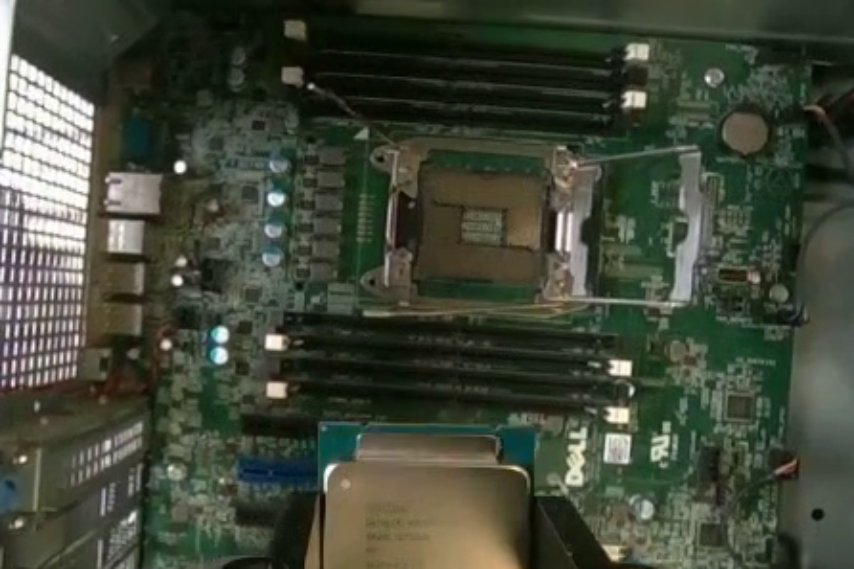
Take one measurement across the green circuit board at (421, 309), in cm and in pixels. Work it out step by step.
True size ≈ 28.2 cm
Endpoints: (149, 301), (786, 321)
Apparent size = sqrt((786 - 149)^2 + (321 - 301)^2) = 637 px
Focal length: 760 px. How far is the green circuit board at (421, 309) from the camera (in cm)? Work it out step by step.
Distance from the camera = focal length * true size / apparent size = 760 * 28.2 / 637 = 33.6 cm
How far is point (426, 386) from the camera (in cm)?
34.0
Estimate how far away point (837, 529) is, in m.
0.343
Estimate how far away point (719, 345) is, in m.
0.338
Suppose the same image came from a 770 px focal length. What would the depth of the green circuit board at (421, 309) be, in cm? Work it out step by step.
Distance from the camera = focal length * true size / apparent size = 770 * 28.2 / 637 = 34.1 cm
